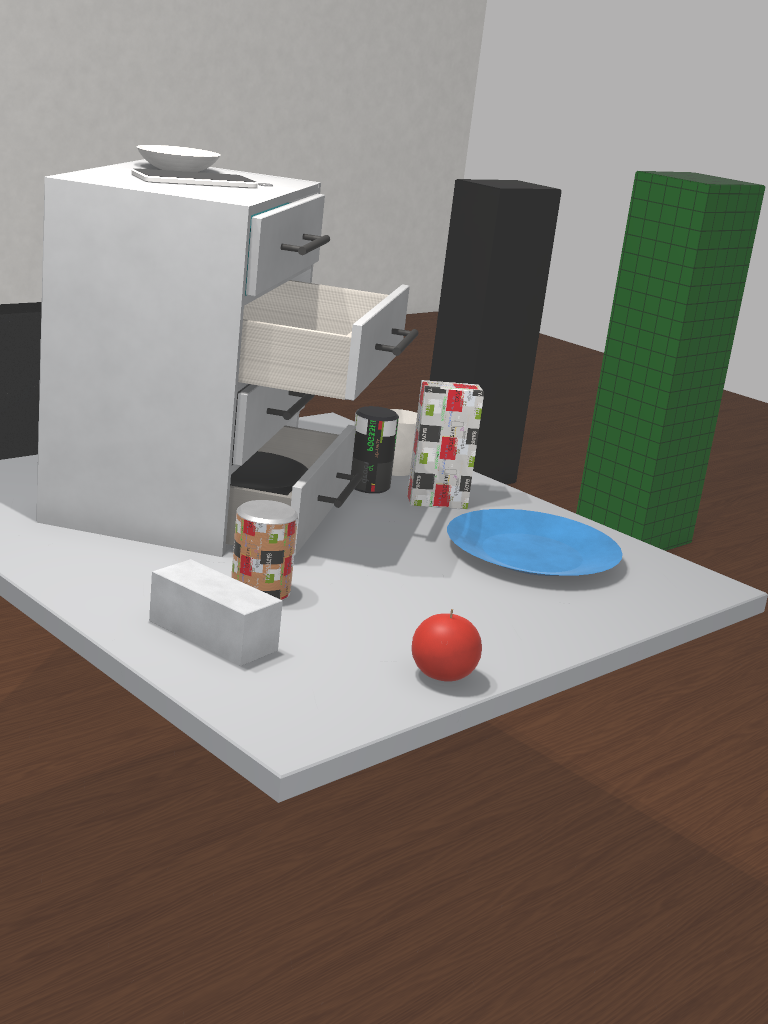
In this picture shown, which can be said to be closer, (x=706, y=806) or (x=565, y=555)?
(x=565, y=555)

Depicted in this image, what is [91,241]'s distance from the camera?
161.2 centimetres

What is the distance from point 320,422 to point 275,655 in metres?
0.934

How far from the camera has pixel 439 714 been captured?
1380mm

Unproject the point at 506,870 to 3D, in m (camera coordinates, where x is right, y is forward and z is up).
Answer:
(0.223, 2.399, -0.654)

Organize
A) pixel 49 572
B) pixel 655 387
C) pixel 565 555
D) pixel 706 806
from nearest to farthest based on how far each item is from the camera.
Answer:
pixel 49 572 → pixel 565 555 → pixel 706 806 → pixel 655 387

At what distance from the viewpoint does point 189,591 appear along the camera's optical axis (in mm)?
1456

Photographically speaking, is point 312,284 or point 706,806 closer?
point 312,284

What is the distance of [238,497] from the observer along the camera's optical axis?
170.1cm

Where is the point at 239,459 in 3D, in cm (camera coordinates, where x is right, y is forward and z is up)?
(-18.5, 168.2, 6.7)

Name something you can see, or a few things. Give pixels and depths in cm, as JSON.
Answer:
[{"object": "plate", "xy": [534, 542], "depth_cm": 188.3}, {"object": "box", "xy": [215, 611], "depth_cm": 143.7}]

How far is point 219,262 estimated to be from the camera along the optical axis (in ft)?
5.207

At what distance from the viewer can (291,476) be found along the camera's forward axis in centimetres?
193.9

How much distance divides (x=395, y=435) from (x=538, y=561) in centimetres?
32.7

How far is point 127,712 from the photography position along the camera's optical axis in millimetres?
2777

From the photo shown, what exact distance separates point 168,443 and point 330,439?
13.94 inches

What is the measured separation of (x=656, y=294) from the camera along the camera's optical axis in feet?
12.366

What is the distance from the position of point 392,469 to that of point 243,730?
79.2cm
